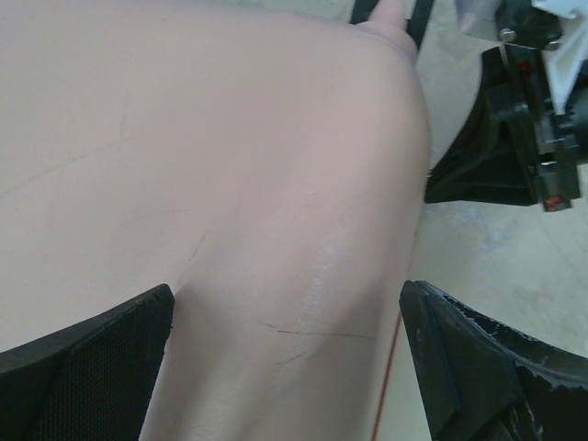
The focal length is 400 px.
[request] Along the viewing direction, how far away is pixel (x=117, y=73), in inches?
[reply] around 7.6 in
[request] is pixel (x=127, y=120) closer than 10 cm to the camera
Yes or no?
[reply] no
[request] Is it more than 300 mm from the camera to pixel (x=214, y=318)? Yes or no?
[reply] no
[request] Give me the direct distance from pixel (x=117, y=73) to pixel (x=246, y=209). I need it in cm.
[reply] around 9.8 cm
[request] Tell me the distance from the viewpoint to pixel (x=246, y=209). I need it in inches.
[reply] around 6.4 in
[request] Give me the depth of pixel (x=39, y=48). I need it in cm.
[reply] around 20.1 cm
